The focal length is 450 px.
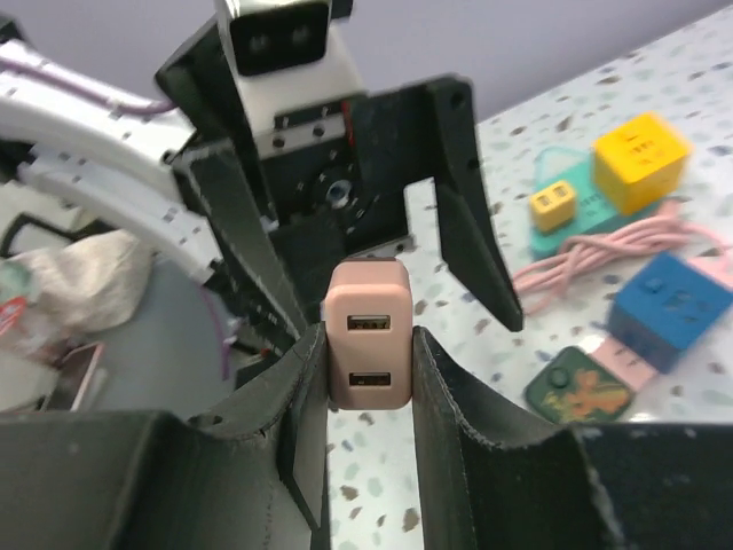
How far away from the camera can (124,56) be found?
22.22 inches

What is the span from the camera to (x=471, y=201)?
0.714 feet

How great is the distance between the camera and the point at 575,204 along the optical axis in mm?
436

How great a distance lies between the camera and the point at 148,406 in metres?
0.634

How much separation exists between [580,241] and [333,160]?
0.965 feet

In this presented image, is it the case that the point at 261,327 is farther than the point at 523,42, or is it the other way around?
the point at 523,42

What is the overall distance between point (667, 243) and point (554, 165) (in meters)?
0.190

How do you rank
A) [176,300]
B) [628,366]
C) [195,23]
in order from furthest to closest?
[176,300] → [195,23] → [628,366]

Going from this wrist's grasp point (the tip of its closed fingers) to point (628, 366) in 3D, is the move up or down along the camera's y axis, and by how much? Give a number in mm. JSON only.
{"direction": "down", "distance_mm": 50}

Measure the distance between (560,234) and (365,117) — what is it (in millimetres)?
313

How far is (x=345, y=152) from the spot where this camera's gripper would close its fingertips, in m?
0.117

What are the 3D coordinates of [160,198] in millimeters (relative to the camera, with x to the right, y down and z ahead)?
(-219, -85, 457)

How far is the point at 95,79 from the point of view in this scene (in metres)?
0.578

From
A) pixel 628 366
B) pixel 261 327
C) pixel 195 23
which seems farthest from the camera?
pixel 195 23

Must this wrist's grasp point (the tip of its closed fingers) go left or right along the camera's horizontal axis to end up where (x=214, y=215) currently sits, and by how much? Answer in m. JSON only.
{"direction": "left", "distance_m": 0.067}

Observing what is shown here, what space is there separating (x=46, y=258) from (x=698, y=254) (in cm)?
92.7

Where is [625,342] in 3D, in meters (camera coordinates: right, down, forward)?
(0.201, 0.048, 0.359)

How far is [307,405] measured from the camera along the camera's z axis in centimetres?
8.3

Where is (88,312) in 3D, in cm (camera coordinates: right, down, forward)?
(-48.5, 5.1, 75.4)

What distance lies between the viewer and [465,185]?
21.8cm

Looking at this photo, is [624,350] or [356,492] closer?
[624,350]

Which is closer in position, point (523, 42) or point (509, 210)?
point (509, 210)

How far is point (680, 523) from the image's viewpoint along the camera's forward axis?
30 millimetres

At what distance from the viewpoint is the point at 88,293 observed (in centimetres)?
74.1

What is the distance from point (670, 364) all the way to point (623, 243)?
126mm

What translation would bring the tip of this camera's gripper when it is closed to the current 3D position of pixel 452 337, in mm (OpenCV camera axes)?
(84, 42, 335)

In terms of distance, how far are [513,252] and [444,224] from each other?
299mm
